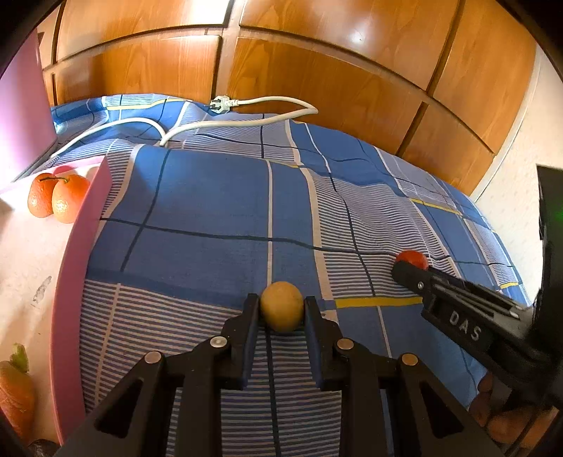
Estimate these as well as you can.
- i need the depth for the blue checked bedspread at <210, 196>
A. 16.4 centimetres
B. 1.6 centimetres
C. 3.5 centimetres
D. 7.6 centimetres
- A
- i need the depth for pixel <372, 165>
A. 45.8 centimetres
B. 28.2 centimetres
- B
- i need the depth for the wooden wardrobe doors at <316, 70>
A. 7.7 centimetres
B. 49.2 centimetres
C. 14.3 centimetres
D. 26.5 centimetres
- D
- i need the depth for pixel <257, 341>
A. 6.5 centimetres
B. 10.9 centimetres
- B
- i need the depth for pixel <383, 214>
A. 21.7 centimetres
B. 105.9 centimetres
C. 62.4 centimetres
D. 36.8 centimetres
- A
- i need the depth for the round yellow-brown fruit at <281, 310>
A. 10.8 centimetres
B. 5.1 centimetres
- A
